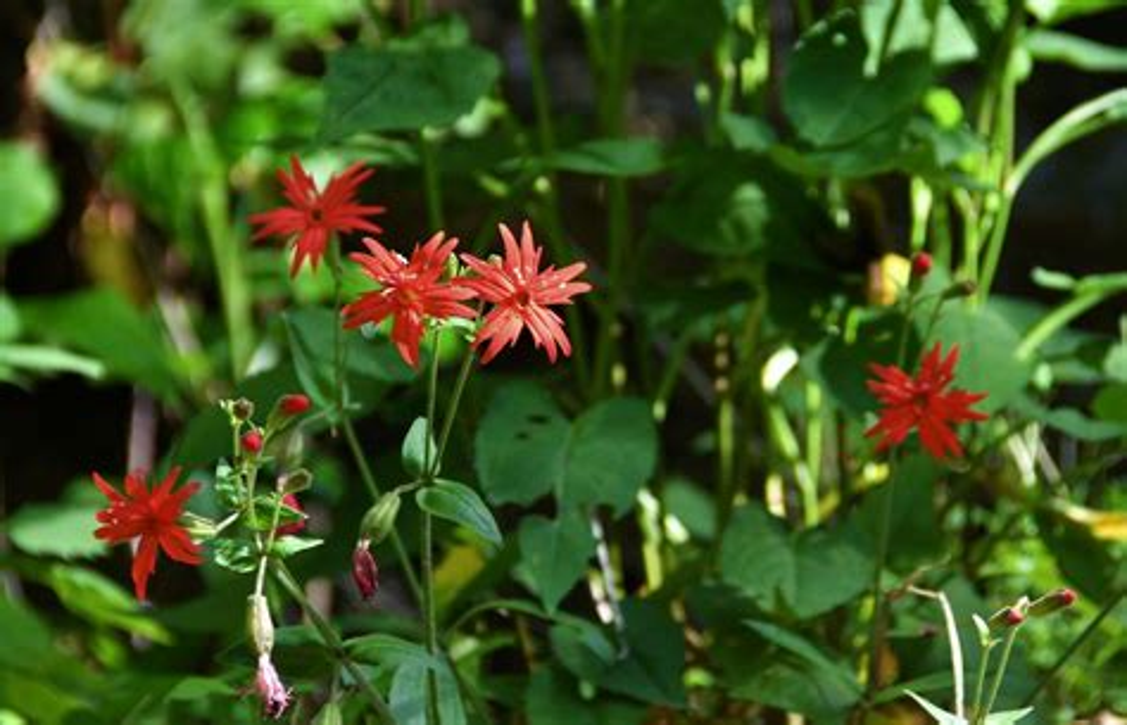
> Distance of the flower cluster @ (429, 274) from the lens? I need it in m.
0.75 meters.
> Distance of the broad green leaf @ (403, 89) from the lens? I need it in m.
0.94 meters.
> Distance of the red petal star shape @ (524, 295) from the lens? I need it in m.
0.75 meters.
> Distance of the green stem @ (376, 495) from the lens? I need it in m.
0.86 meters.
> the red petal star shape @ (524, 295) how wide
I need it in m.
0.04 meters.
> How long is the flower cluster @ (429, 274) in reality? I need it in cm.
9 centimeters.
